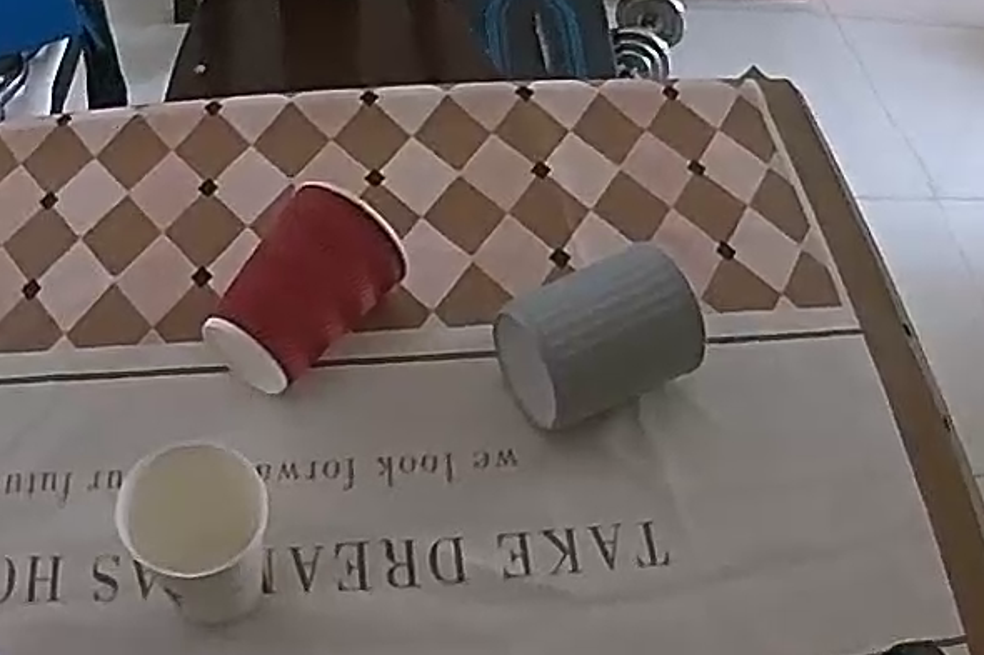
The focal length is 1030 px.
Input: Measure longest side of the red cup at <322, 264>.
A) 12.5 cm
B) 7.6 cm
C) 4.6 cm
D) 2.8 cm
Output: A
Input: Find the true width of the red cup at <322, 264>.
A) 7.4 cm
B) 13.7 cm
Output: A
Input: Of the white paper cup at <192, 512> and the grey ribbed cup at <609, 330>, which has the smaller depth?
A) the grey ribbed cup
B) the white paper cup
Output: B
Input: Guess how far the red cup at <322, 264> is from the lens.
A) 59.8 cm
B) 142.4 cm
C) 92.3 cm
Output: A
